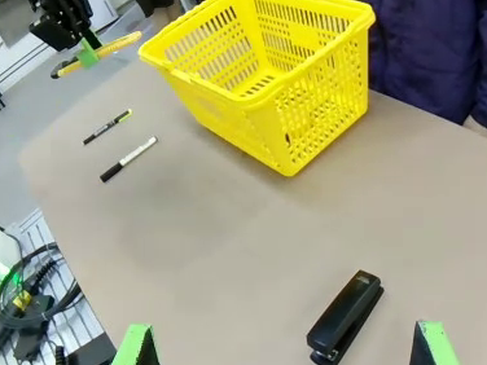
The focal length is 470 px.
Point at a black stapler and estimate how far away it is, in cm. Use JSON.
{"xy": [332, 337], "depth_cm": 48.9}
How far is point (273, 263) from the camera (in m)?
0.631
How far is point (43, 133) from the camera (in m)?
1.100
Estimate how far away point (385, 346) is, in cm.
50.7
